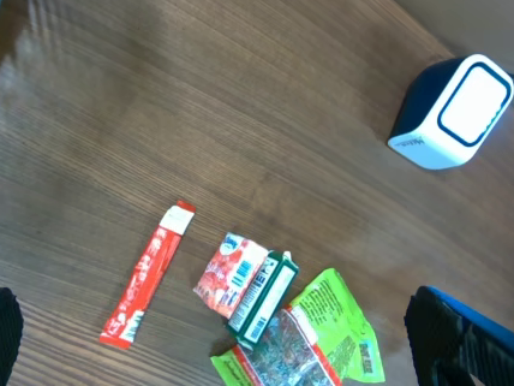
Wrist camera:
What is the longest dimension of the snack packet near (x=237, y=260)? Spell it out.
seven centimetres
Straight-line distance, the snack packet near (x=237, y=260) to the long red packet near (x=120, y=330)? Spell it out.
thirteen centimetres
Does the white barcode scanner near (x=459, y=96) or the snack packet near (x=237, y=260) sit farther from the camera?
the white barcode scanner
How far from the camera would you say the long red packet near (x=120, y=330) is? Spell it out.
thirty-seven centimetres
